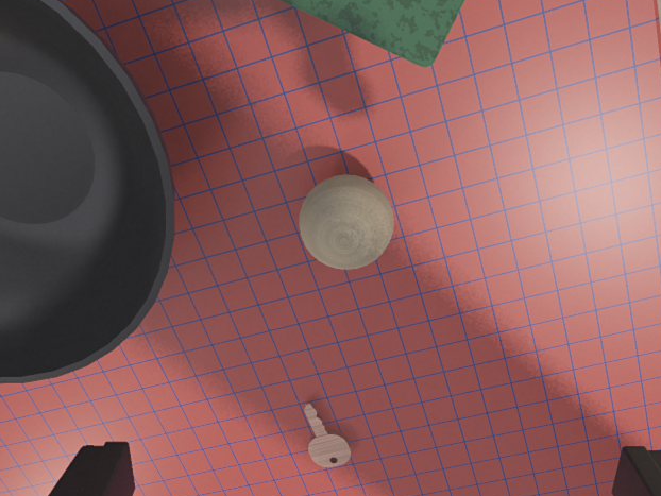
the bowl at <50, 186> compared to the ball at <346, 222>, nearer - The ball.
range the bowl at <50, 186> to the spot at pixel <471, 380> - 0.204 m.
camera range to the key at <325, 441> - 0.311 m.
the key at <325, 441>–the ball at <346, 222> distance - 0.133 m.
